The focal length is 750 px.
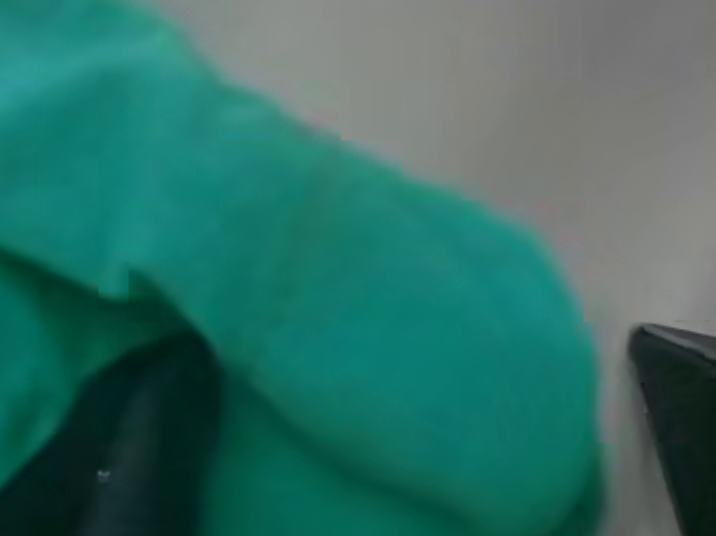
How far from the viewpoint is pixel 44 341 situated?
8.9cm

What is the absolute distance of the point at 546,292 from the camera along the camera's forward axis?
0.089 meters

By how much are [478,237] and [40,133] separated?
0.176 ft

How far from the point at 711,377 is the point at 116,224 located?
68 millimetres

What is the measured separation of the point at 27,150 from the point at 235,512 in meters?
0.049

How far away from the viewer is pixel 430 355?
0.084 m

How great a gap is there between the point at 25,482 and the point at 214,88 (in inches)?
1.99

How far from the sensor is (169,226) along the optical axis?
3.36 inches

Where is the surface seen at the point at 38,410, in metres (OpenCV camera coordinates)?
(-0.038, 0.017, 0.086)

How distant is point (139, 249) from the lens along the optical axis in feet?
0.278

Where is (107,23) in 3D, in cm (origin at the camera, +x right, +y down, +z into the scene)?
(-3.2, -3.1, 9.5)

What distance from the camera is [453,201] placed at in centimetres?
9.2

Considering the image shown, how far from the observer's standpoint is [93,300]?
9.0cm

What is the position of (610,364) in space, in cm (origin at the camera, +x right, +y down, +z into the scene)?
(3.3, 1.3, 9.7)

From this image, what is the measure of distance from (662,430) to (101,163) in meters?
0.072

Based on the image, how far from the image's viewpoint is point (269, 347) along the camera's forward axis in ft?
0.272

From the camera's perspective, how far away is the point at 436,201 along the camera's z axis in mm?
91
